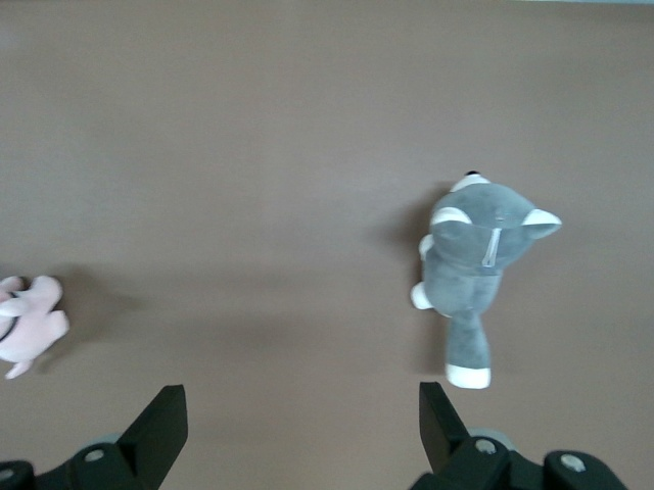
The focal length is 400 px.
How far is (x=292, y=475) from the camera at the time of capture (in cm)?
60.8

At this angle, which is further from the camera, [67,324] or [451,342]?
[67,324]

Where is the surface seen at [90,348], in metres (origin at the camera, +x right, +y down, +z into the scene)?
(-0.364, 0.156, 0.597)

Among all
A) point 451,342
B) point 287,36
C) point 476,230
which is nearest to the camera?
point 476,230

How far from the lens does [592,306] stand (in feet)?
1.953

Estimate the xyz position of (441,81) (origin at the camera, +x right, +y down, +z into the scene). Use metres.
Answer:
(0.166, -0.244, 0.579)

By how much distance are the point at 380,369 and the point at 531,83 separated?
483 mm

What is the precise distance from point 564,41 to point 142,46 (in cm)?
62.2

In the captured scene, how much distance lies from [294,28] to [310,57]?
4.9cm

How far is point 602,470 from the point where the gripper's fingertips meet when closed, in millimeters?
104

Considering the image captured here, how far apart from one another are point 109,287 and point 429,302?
474 mm

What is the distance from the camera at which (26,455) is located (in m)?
0.604

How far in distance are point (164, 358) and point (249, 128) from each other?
1.218ft

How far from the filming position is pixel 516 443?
606mm

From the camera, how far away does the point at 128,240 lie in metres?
0.590

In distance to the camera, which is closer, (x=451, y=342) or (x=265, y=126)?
(x=451, y=342)

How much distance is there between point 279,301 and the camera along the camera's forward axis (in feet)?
1.952

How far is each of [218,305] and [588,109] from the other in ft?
2.049

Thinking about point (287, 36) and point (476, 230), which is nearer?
point (476, 230)

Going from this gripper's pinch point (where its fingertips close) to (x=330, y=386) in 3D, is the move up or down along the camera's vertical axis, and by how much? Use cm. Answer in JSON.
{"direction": "down", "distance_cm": 15.3}

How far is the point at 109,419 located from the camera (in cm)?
60.2

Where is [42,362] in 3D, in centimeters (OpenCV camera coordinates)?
(-43.9, 17.8, 59.8)

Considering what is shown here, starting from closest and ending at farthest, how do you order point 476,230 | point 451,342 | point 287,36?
1. point 476,230
2. point 451,342
3. point 287,36

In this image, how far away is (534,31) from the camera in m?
0.576

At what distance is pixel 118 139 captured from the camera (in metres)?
0.583

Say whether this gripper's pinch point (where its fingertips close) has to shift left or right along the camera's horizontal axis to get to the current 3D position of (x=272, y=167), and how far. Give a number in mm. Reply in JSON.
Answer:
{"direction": "left", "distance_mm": 74}

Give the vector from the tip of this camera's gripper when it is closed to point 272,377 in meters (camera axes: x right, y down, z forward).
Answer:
(-0.076, 0.139, 0.436)
